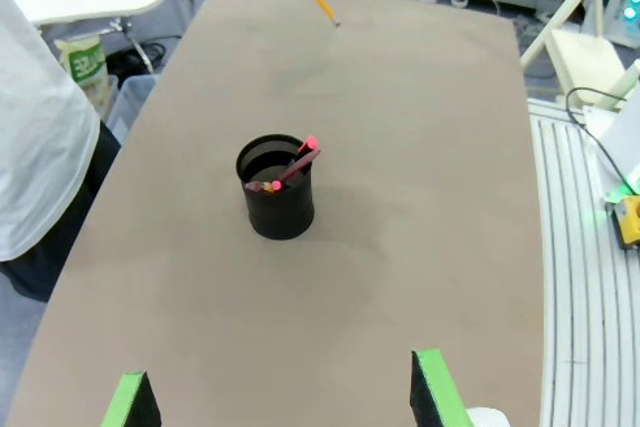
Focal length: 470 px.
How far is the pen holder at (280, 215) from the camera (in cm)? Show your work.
True span ≈ 12.4 cm
Opposite edges: (265, 135), (292, 237)
Span in pixels = sqrt((292 - 265)^2 + (237 - 135)^2) = 106 px
Depth = focal length * true span / span in pixels = 470 * 12.4 / 106 = 55.0 cm
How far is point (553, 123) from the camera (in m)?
0.80
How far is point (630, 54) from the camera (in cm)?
202.1
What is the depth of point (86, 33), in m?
2.47
